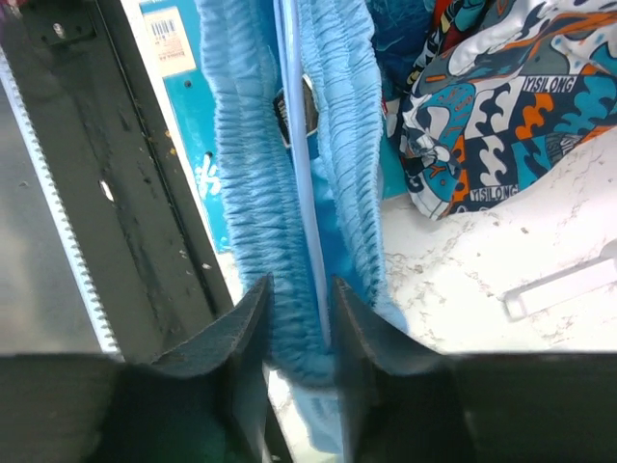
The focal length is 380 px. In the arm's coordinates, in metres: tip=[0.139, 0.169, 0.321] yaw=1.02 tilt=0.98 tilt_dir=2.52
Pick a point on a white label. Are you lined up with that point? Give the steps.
White label: at (164, 24)
Spot straight below the gripper: (278, 277)
Gap right in the picture ≈ -0.133 m
Gap up in the picture ≈ 0.294 m
Picture right, in the arm's axes = (cos(yaw), sin(yaw)) = (cos(1.02), sin(1.02)) = (0.523, 0.852)
Picture up, in the arm's axes = (-sin(yaw), cos(yaw)) = (-0.852, 0.523)
Move = gap right × picture right + gap up × picture up = -0.133 × (0.523, 0.852) + 0.294 × (-0.852, 0.523) = (-0.320, 0.040) m
Goal = tip + move = (0.139, 0.169) + (-0.320, 0.040) = (-0.181, 0.209) m
Length of the move = √((-0.320)² + 0.040²) = 0.322 m
Lined up (within 0.02 m)? 0.322 ≥ 0.02, so no
